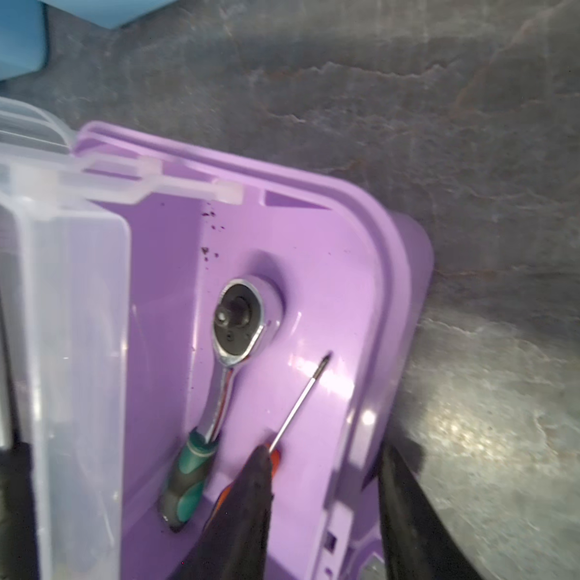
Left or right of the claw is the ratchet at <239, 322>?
left

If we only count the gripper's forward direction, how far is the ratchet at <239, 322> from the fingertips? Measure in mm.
~63 mm

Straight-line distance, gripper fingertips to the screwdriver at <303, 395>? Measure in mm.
~70 mm

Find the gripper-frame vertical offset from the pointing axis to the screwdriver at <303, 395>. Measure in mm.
33 mm down

